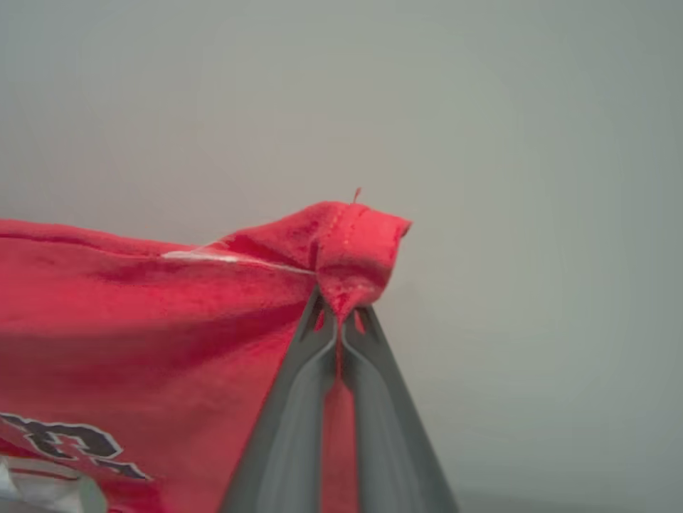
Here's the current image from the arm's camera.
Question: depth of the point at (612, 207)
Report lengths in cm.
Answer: 21.1 centimeters

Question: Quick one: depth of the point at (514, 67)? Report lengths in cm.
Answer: 18.3 centimeters

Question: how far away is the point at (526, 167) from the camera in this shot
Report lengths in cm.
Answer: 20.6 centimeters

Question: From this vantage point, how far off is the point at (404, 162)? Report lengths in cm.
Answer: 21.3 centimeters

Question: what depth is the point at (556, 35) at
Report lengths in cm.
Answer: 17.4 centimeters

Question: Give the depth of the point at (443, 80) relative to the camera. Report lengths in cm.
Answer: 19.0 centimeters

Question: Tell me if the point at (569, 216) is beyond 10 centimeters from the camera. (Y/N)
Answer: Y

